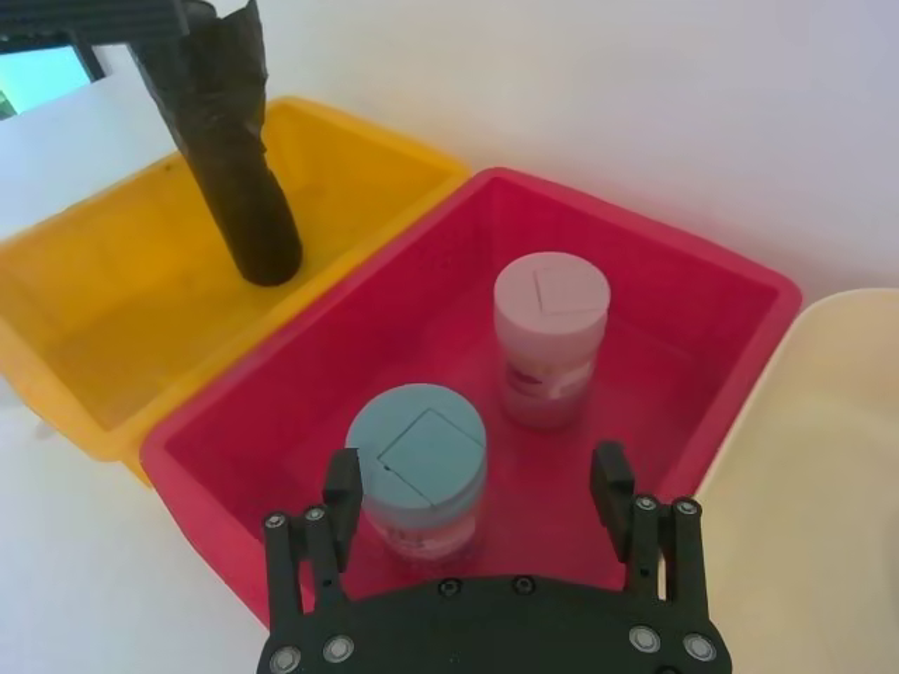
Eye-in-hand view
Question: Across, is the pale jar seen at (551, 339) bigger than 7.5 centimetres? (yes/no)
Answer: No.

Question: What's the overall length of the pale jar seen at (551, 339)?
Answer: Around 8.7 centimetres.

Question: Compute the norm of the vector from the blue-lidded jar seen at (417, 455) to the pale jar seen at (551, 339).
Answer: Around 7.5 centimetres.

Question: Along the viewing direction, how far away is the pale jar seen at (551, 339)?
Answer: Around 22.7 centimetres.

